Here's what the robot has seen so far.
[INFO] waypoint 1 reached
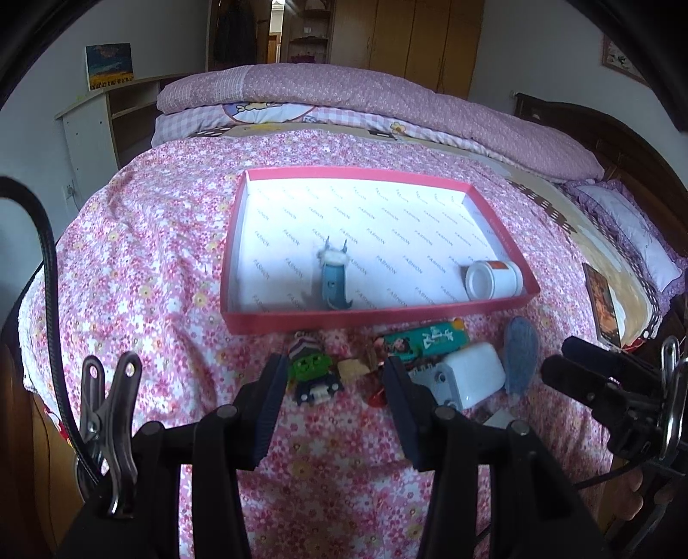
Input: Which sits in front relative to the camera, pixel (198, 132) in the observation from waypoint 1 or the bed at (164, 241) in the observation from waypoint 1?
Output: the bed at (164, 241) in the observation from waypoint 1
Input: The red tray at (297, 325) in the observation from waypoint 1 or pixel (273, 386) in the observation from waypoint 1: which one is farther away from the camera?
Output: the red tray at (297, 325) in the observation from waypoint 1
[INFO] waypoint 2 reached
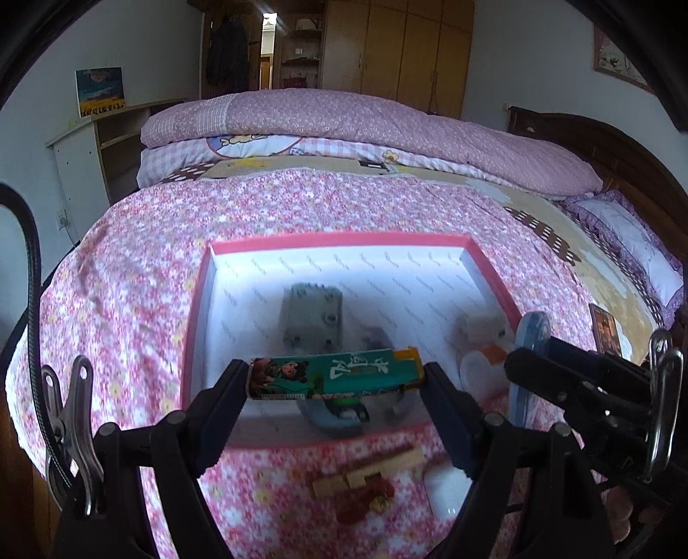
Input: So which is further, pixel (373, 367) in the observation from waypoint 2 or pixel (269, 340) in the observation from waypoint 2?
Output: pixel (269, 340) in the observation from waypoint 2
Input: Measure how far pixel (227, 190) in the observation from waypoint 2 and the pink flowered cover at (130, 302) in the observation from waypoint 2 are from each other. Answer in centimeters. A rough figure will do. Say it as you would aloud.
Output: twenty-six centimetres
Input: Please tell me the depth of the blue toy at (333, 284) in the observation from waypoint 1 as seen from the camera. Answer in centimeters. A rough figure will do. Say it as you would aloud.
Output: twenty centimetres
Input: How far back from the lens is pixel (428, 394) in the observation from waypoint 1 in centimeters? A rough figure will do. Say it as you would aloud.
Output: nine centimetres
